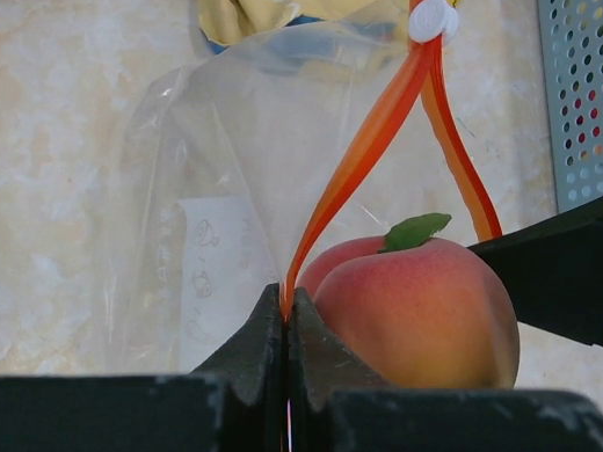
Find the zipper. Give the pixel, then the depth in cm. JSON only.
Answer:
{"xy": [372, 136], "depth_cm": 13.9}

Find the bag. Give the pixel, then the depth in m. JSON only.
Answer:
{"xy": [222, 194], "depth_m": 0.358}

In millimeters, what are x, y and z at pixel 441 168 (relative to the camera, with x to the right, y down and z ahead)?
(119, -49, 394)

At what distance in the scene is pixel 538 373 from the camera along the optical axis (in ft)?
1.263

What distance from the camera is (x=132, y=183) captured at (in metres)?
0.347

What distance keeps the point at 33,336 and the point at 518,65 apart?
46.7 centimetres

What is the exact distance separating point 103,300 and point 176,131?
14.3 cm

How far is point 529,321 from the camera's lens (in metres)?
0.178

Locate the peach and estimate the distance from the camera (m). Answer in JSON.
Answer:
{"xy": [419, 321], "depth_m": 0.124}

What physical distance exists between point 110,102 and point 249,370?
0.330 m

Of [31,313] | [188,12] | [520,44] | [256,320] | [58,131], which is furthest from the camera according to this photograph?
[520,44]

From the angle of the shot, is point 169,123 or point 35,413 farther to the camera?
point 169,123

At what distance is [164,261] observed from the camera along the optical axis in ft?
1.127

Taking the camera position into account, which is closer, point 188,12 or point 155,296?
point 155,296

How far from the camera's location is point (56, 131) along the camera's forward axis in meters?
0.342

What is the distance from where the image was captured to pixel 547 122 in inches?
16.53

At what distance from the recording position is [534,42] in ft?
1.407

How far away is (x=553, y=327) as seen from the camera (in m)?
0.175

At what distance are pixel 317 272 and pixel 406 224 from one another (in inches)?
1.49

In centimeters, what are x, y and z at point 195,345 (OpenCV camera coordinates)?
(-8.1, 9.1, 33.8)
